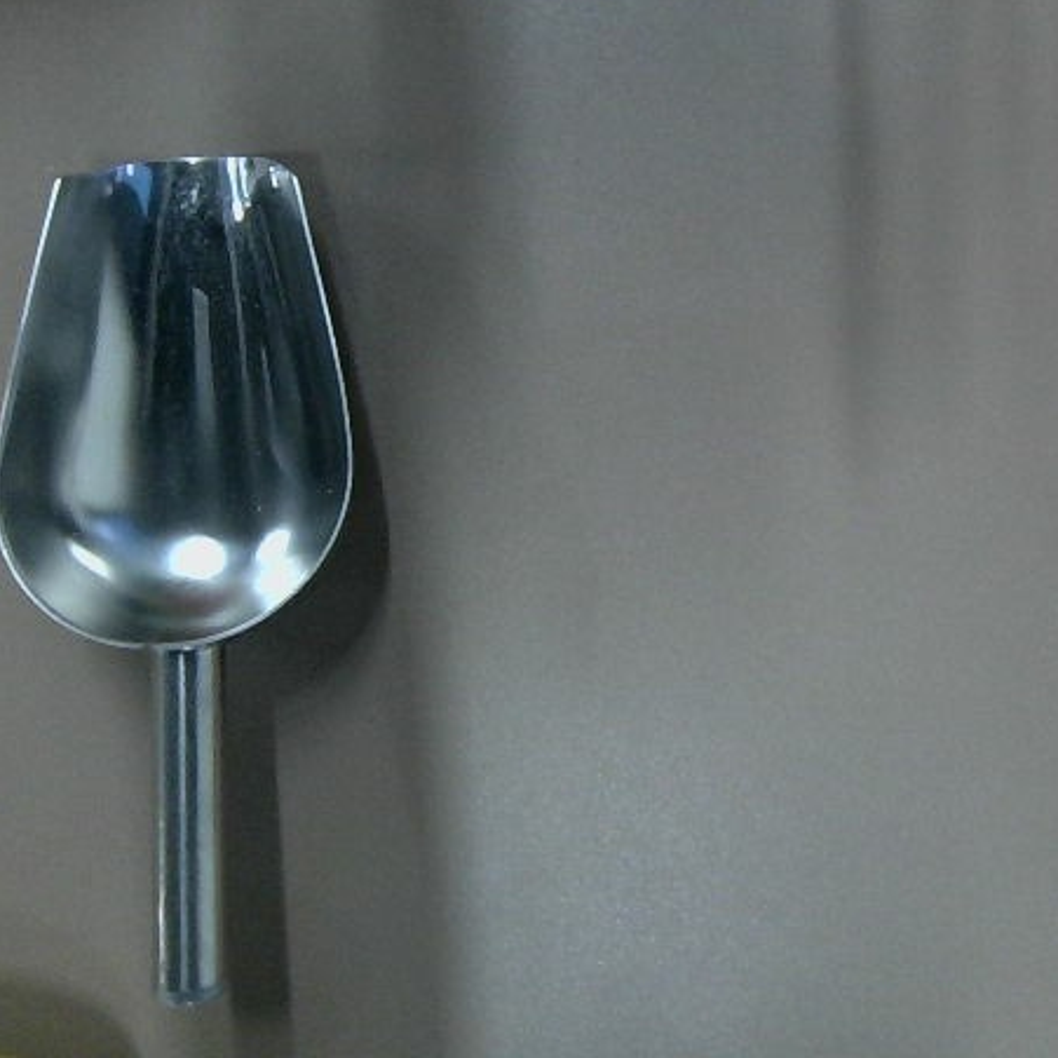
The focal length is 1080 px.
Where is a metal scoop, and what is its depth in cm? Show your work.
Position in the image: (170, 484)
Endpoints: (172, 160), (172, 1002)
Apparent size = 1002 - 160 = 842 px
True size ≈ 22.7 cm
Depth = focal length · true size / apparent size = 1080 · 22.7 / 842 = 29.1 cm
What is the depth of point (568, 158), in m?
0.331
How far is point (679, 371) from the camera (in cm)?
33.5
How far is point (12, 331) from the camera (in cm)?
32.7
